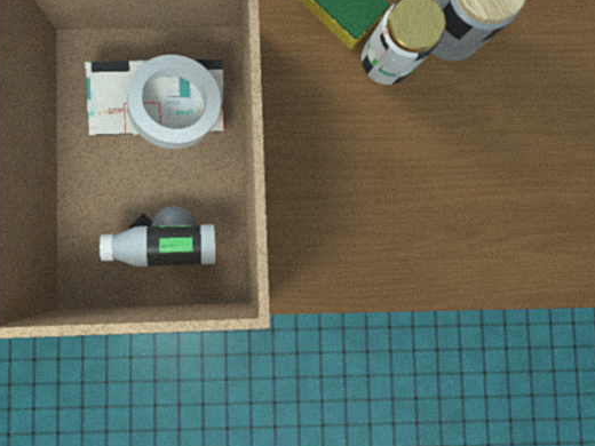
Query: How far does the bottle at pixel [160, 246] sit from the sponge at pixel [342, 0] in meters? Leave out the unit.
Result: 0.389
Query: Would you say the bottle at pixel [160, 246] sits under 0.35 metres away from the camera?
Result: no
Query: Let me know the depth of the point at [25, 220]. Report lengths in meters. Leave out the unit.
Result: 0.634
